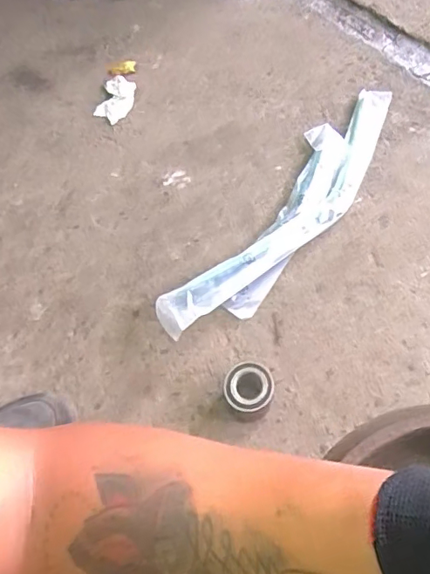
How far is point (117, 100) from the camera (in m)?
0.87
